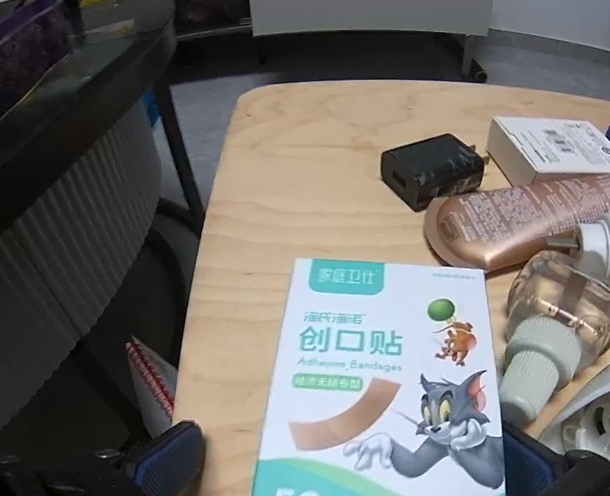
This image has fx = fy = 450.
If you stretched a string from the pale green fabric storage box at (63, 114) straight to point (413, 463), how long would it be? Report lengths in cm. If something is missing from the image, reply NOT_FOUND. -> NOT_FOUND
Depth reading at point (604, 66)? Report lengths in cm. -> 144.6 centimeters
Farther one, point (294, 13) or point (419, 470)? -> Point (294, 13)
Now find how far the bandage box at (378, 407) is from point (95, 216). Report lengths in cm. If something is missing from the image, reply NOT_FOUND. -> 32.6 centimeters
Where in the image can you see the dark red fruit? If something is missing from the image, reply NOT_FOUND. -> NOT_FOUND
